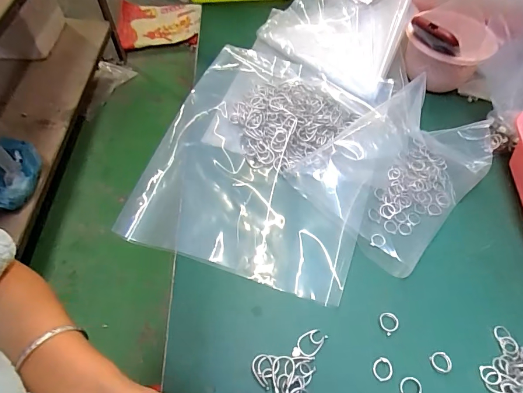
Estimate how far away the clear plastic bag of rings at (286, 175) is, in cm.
49.4
